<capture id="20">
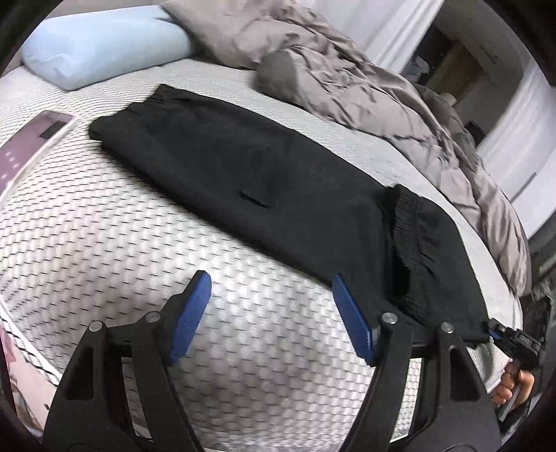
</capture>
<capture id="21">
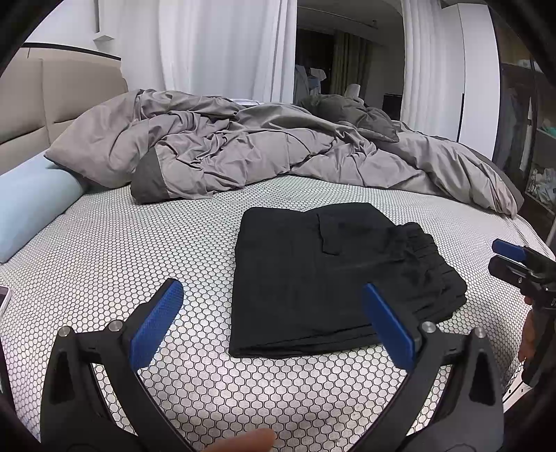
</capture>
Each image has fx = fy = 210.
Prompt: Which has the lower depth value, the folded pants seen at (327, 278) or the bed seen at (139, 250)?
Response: the folded pants

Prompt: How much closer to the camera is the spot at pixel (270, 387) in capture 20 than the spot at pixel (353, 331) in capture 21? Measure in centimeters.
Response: 8.7 cm

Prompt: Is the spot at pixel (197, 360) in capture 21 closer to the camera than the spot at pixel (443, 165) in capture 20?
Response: yes

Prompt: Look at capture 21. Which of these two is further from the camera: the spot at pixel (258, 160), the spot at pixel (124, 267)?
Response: the spot at pixel (258, 160)

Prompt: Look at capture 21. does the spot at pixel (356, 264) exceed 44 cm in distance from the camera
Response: no

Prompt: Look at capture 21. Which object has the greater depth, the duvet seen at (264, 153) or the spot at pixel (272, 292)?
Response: the duvet seen at (264, 153)

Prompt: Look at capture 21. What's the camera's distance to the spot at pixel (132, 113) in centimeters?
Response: 59.1 cm

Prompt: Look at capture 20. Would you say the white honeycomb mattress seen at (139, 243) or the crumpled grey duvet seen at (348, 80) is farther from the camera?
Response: the crumpled grey duvet

